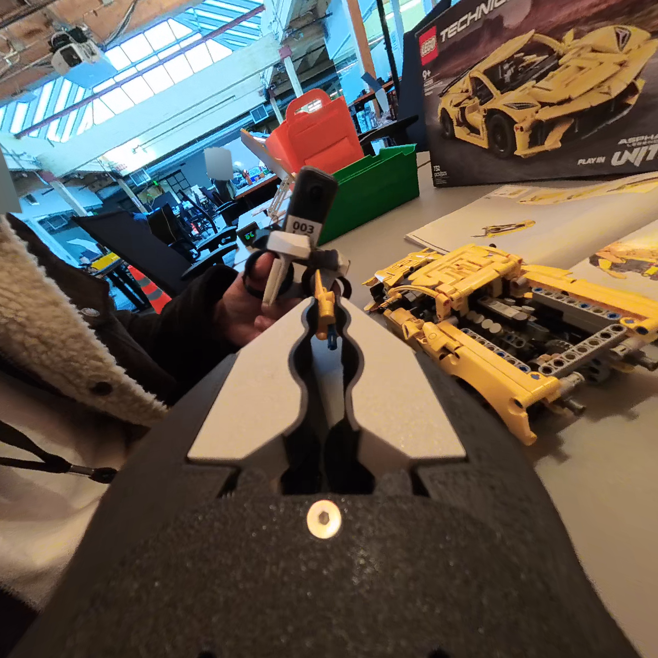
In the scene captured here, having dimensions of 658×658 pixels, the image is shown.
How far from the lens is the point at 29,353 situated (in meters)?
0.20

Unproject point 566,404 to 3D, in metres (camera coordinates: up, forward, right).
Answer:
(-0.042, 0.153, 0.132)

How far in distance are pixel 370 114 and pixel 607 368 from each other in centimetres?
486.5

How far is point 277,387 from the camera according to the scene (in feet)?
0.27

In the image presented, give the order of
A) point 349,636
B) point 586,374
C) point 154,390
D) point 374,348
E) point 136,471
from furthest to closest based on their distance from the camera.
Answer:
point 154,390 → point 586,374 → point 374,348 → point 136,471 → point 349,636

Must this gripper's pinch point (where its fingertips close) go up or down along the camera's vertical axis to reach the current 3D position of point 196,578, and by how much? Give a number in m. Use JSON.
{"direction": "down", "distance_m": 0.054}

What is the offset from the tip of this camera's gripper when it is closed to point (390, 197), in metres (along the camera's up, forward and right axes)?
(0.280, 0.468, 0.139)

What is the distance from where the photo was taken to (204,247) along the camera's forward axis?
144.0cm

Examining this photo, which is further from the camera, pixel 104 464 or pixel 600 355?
pixel 104 464

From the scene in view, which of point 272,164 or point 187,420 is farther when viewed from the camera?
point 272,164

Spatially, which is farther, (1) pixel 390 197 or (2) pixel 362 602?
(1) pixel 390 197

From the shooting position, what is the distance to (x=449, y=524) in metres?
0.05

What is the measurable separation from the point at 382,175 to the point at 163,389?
0.57 meters

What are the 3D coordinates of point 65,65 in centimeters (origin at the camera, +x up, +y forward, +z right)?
(302.9, 317.1, -302.9)

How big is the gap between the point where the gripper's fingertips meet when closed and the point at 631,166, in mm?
464

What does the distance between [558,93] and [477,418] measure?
521mm

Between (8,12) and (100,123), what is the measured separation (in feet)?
6.53

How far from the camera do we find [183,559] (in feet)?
0.15

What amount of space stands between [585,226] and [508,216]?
135 millimetres

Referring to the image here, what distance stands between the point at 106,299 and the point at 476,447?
1.231 ft

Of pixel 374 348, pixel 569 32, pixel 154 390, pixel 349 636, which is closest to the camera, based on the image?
pixel 349 636

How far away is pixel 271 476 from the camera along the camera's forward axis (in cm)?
7.1

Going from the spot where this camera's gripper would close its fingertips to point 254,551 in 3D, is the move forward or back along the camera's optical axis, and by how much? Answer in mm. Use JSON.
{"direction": "back", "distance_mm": 107}

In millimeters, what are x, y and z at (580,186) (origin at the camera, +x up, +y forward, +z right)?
(197, 381, 347)

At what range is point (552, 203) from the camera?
364mm

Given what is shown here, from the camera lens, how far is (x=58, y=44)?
10.231 ft

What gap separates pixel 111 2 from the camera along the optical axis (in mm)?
3387
